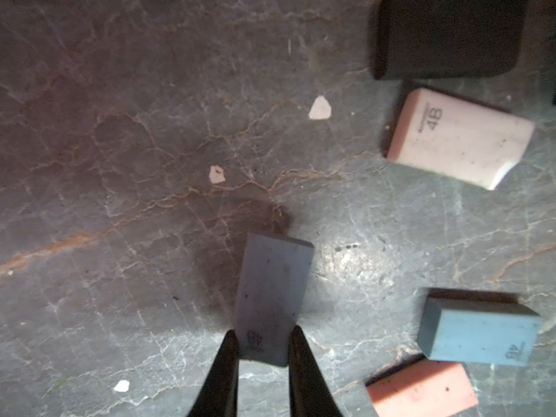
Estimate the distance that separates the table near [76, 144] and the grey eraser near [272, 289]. Just about 9.6 cm.
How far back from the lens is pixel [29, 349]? It's roughly 10.9 cm from the lens.
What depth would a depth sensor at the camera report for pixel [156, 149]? Somewhere near 9.3 cm.
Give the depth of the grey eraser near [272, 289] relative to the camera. It's about 8.4 cm away.
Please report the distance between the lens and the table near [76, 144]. It's 9.0 cm away.
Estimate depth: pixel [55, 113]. Around 8.7 cm.
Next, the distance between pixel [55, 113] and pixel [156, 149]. About 4.1 cm, straight-line.
